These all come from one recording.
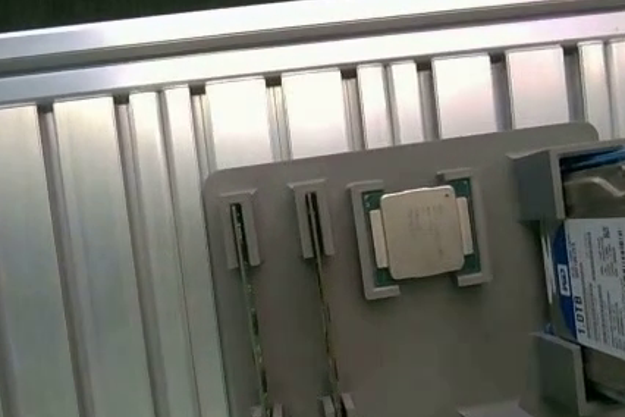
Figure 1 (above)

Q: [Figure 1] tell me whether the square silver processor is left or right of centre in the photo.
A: right
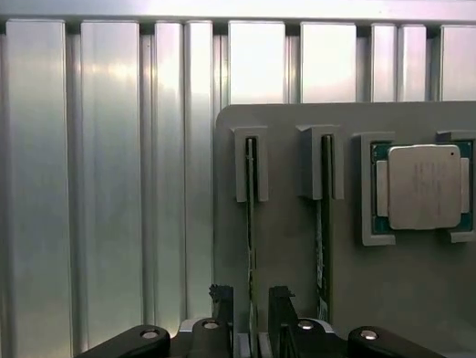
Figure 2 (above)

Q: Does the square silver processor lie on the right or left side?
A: right
